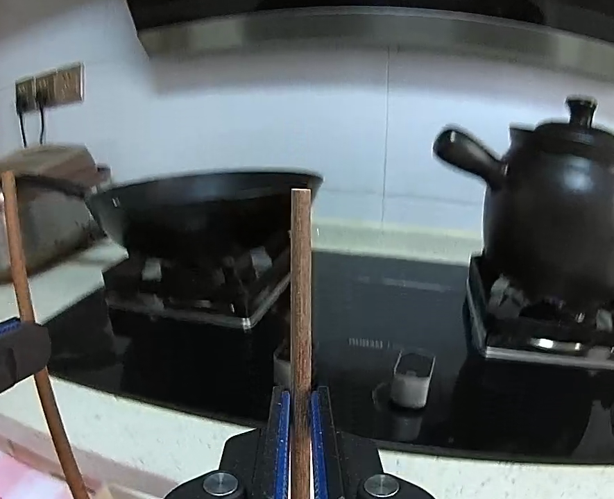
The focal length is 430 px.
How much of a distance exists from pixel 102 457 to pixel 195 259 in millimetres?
253

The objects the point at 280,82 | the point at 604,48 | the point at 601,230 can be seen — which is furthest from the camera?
the point at 280,82

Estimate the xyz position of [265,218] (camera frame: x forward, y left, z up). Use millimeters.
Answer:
(453, 44, 33)

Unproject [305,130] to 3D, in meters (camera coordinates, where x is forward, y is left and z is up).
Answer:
(0.772, 0.002, 0.221)

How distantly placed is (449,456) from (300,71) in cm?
67.5

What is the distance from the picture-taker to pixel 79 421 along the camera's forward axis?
312 millimetres

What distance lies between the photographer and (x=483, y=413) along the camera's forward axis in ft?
1.078

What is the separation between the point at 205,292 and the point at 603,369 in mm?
470

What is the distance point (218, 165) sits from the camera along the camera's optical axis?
0.831 m

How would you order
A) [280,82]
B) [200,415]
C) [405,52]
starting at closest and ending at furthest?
[200,415] → [405,52] → [280,82]

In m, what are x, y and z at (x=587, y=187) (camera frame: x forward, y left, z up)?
(0.360, -0.279, 0.069)

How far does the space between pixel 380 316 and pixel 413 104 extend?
0.408 m

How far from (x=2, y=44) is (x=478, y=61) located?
3.877 ft

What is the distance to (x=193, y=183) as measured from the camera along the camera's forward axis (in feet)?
2.088

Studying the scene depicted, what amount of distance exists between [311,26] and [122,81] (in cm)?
45.1

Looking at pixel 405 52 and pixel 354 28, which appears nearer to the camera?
pixel 354 28

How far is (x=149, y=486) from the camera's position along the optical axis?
0.272 meters

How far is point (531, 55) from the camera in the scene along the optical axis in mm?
570

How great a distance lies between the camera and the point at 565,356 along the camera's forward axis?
396 millimetres

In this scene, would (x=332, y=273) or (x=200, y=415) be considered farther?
(x=332, y=273)

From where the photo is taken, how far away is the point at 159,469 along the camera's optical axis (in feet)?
0.887

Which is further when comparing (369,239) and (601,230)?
(369,239)

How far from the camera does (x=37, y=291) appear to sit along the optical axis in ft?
1.911
